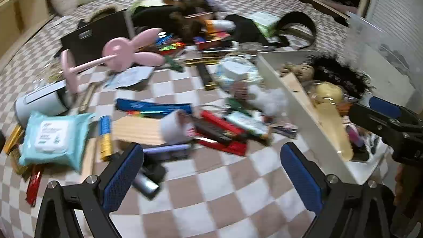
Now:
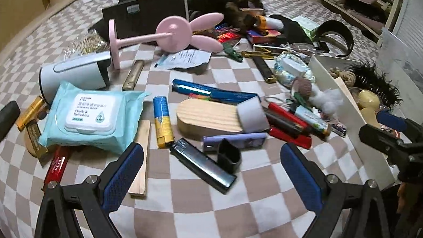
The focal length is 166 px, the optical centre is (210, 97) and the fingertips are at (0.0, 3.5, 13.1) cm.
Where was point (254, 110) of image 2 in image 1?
[171, 124]
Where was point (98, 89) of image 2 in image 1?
[59, 115]
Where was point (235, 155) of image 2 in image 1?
[151, 167]
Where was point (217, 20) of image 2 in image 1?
[156, 34]
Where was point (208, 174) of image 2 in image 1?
[135, 183]
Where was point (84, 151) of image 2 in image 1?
[51, 166]
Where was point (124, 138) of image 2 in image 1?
[75, 155]
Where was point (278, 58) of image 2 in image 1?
[220, 62]
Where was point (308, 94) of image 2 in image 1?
[244, 98]
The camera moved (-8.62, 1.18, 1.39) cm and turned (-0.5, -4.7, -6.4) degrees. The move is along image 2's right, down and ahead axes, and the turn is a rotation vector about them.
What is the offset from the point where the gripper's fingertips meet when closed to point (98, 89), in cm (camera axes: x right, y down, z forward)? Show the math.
Match in image 1: (59, 115)
Lens distortion: too large to triangulate
Estimated depth ≈ 23.1 cm
Right of the camera ≈ -18.7 cm
Down from the camera ≈ -1.2 cm
From the fingertips = (right, down, depth) - fingertips = (-18.7, -1.2, 23.1) - (0.0, 3.5, 13.1) = (-18.7, -4.7, 10.0) cm
Is that point where the fingertips would close? no
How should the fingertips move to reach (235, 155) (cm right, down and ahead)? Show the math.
Match in image 1: (151, 167)
Lens distortion: too large to triangulate
Estimated depth ≈ 16.4 cm
Right of the camera ≈ 2.6 cm
Down from the camera ≈ 6.1 cm
From the fingertips = (right, down, depth) - fingertips = (2.6, 6.1, 16.4) - (0.0, 3.5, 13.1) = (2.6, 2.6, 3.3) cm
Is that point where the fingertips would close? no
